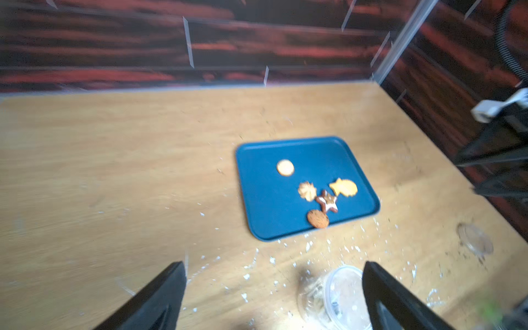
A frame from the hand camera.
Using camera axes x forward, y left, z up, what displacement in meters would take the gripper's fingertips to the brown star?
Answer:
(0.300, -0.117, -0.016)
